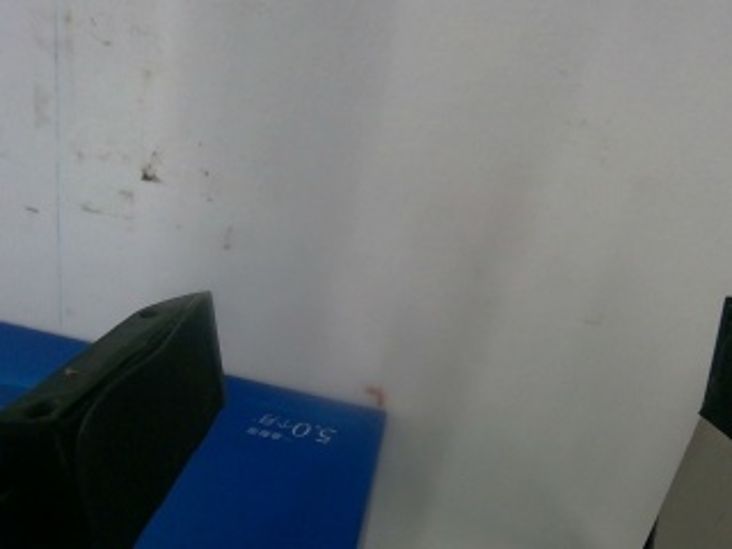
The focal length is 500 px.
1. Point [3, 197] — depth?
228 mm.
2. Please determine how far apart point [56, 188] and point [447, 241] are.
168 mm.
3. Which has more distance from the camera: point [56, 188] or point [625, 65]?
Point [56, 188].
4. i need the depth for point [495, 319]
209 mm.
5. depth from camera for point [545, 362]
211 mm.
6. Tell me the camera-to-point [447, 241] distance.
203 mm.
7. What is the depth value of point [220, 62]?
197 mm.
